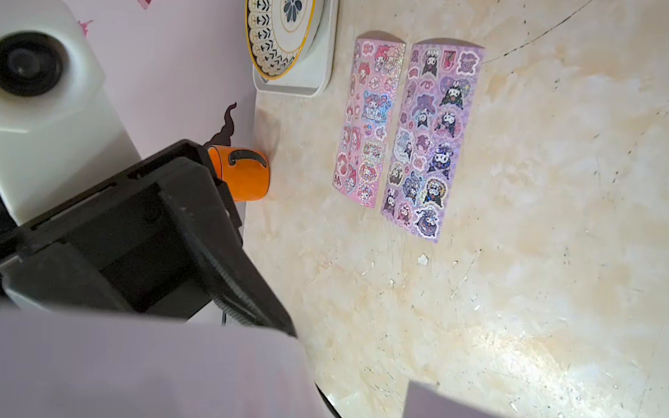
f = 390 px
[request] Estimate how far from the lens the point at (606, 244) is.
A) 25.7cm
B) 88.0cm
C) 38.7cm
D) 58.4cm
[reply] A
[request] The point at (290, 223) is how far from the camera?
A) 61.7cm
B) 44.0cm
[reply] A
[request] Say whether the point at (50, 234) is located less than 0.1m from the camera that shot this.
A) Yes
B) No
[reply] B
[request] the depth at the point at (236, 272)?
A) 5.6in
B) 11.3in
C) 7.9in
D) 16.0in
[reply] A
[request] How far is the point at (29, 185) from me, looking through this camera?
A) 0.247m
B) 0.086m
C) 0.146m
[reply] C
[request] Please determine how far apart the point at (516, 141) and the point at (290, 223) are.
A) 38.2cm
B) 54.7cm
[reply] A
